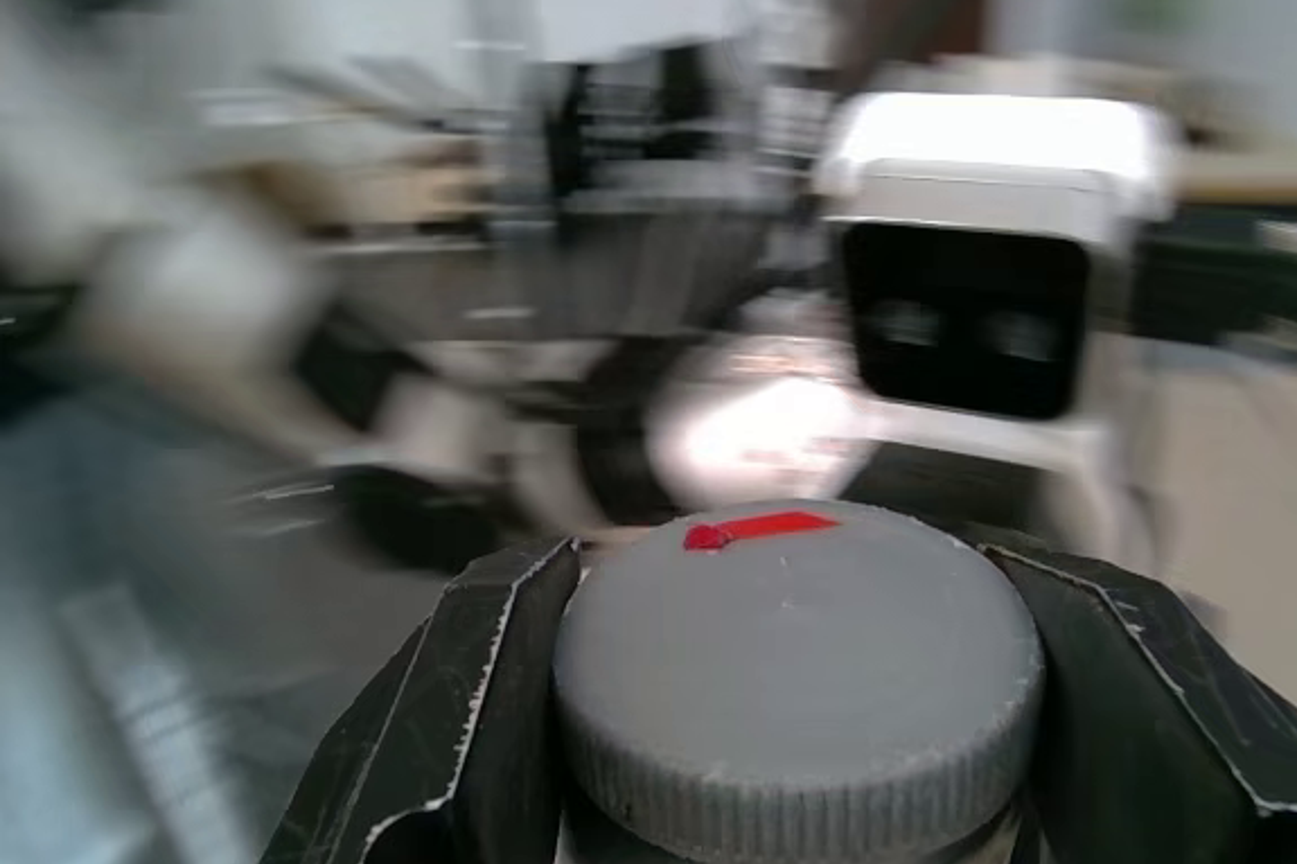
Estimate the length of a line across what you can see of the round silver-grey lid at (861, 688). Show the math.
Actual size ≈ 4.2 cm
Edges: (558, 688), (1040, 688)
Size in pixels = 1040 - 558 = 482 px
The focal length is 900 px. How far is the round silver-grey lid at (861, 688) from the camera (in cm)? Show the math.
Depth = focal length · actual size / size in pixels = 900 · 4.2 / 482 = 7.8 cm
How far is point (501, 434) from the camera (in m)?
0.29
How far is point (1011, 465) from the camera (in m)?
0.15
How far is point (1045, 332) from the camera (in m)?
0.13
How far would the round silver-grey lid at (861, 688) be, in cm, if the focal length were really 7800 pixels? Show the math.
Depth = focal length · actual size / size in pixels = 7800 · 4.2 / 482 = 68.0 cm
